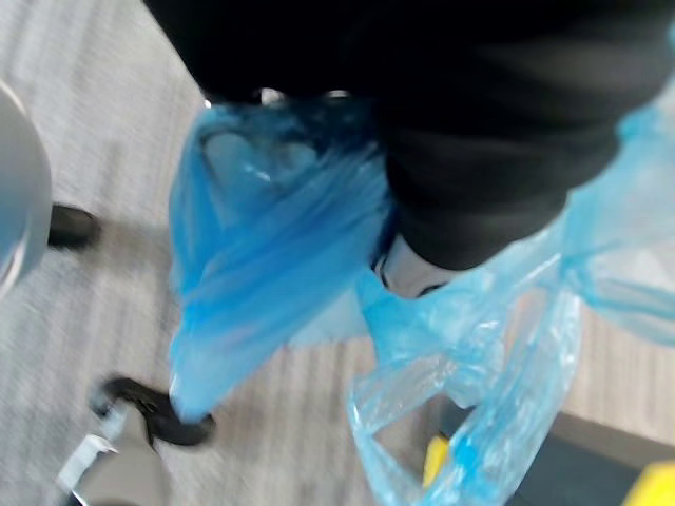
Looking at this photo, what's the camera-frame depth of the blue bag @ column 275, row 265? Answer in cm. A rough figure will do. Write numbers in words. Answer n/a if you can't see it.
Nine centimetres.
